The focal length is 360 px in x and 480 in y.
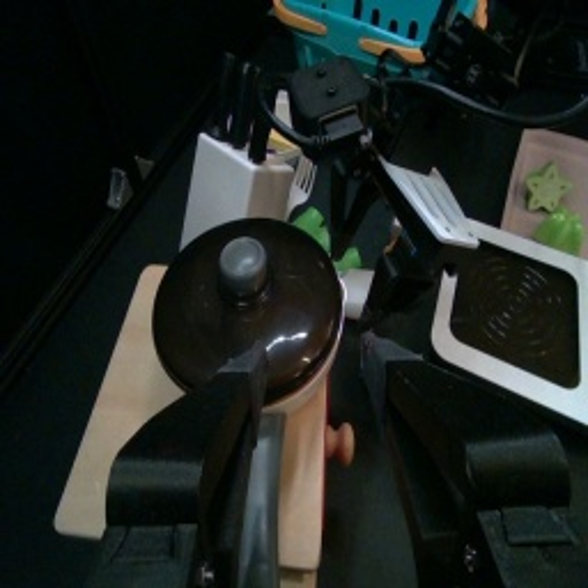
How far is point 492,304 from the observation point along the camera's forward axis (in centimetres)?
33.6

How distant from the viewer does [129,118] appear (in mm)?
428

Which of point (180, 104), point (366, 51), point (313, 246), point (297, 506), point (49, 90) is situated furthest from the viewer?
point (180, 104)

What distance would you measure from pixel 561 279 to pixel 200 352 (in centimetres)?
34.8

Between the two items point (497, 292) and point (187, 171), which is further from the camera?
point (187, 171)

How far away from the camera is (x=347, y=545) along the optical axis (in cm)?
27.6

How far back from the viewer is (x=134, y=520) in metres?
0.070

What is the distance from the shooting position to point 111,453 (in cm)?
19.3

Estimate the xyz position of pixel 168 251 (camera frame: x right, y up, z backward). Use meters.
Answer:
(-0.148, 0.040, -0.423)

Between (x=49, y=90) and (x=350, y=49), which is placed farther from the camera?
(x=350, y=49)

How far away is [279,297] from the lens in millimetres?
197

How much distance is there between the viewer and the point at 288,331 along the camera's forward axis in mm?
187

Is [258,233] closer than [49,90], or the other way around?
[258,233]

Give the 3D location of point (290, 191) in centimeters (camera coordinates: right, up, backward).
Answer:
(-0.4, 7.4, -33.6)

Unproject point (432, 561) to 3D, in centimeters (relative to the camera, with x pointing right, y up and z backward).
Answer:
(3.8, -5.4, -9.7)

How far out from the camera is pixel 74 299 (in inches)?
15.48

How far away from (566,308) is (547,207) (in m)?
0.126

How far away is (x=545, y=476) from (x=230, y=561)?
0.078 metres

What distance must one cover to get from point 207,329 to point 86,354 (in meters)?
0.245

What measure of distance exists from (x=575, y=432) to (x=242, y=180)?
0.326 m

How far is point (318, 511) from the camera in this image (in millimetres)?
174

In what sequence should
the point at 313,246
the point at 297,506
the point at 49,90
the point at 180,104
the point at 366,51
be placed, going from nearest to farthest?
the point at 297,506, the point at 313,246, the point at 49,90, the point at 366,51, the point at 180,104
